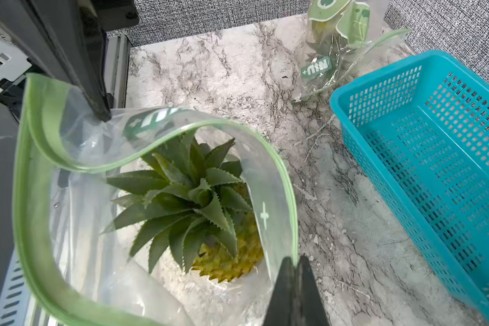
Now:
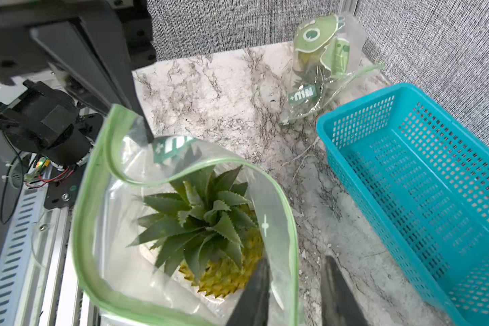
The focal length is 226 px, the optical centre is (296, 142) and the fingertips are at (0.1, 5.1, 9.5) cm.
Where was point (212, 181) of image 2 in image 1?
[201, 156]
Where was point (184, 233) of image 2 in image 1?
[166, 216]
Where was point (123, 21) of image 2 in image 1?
out of view
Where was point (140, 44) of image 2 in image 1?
out of view
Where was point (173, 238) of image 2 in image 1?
[153, 221]
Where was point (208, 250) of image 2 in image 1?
[200, 235]
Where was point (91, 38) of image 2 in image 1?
out of view
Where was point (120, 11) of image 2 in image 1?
out of view
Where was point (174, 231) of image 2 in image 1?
[155, 213]
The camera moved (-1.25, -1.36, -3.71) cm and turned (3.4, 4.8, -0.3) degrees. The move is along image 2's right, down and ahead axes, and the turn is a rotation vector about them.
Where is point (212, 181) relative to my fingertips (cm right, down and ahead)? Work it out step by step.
In image 1: (201, 156)
Lens distortion: small
Without the rotation = (201, 156) rotated by (-3.4, -4.8, 0.3) degrees = (177, 170)
Disparity in x = 177 - 212 = -35 px
Pixels from centre = 177 - 296 = -119 px
Depth = (focal length * move right - pixels from centre * move ahead) / disparity = (226 * (-1.25) - (-119) * (-3.71)) / (-35) = (-282.5 - 441.49) / (-35) = -723.99 / (-35) = 20.7 cm
Right of the camera ≈ -7.6 cm
Down from the camera ≈ 3.3 cm
Offset = (right, down, depth) - fingertips = (-7.6, 3.3, 20.7) - (0.1, 5.1, 9.5) = (-7.7, -1.8, 11.2) cm
Between the fingers? no
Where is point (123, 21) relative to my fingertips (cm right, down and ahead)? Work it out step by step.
In image 1: out of view, so can't triangulate
Estimated depth ≈ 17.3 cm
Right of the camera ≈ -13.2 cm
Down from the camera ≈ -8.6 cm
Offset = (right, down, depth) - fingertips = (-13.2, -8.6, 17.3) - (0.1, 5.1, 9.5) = (-13.3, -13.7, 7.8) cm
Between the fingers? no
